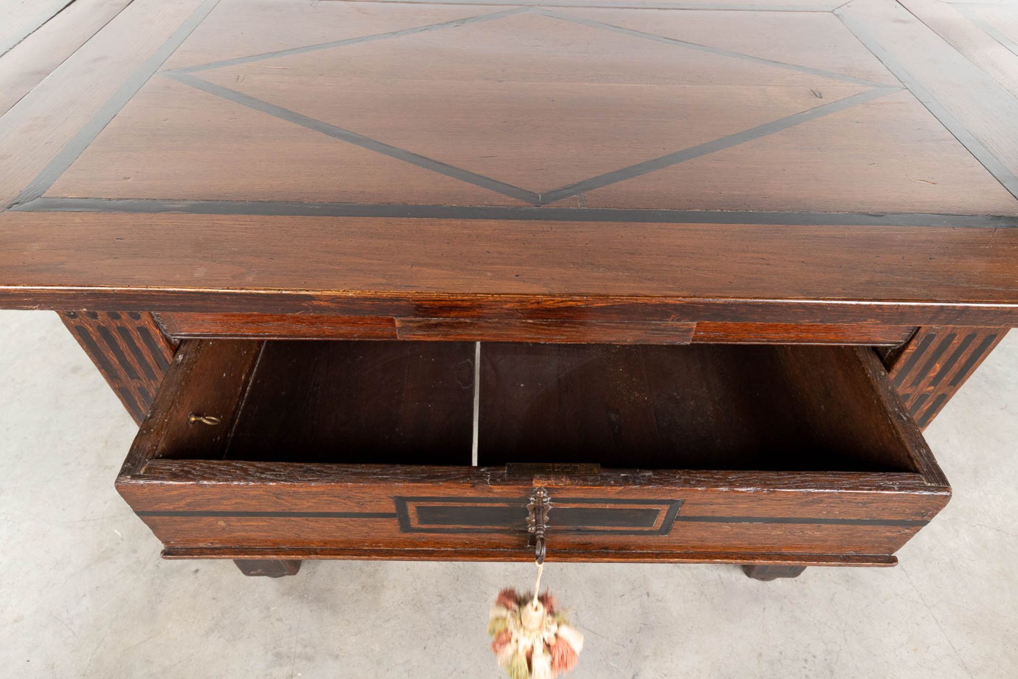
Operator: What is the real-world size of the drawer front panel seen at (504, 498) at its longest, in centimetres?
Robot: 78.7
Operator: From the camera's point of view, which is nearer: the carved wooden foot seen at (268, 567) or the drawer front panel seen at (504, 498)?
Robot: drawer front panel
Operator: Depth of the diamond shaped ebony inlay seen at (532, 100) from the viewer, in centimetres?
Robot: 92.2
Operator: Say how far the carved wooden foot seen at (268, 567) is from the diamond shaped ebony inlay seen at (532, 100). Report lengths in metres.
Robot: 0.634
